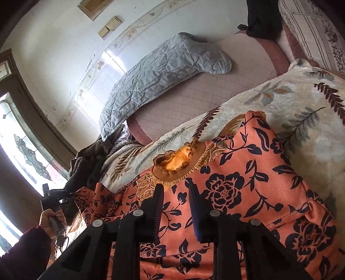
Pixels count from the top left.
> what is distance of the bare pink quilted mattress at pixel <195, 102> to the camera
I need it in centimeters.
About 49.6 centimeters from the camera.
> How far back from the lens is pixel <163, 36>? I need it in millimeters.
600 millimeters from the camera.
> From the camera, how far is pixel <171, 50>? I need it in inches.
Its depth is about 16.5 inches.
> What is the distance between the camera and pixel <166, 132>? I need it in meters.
I'd say 0.554 meters.
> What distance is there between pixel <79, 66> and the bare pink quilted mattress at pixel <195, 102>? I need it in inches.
About 36.2 inches apart.
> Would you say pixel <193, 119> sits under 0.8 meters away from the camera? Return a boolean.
true
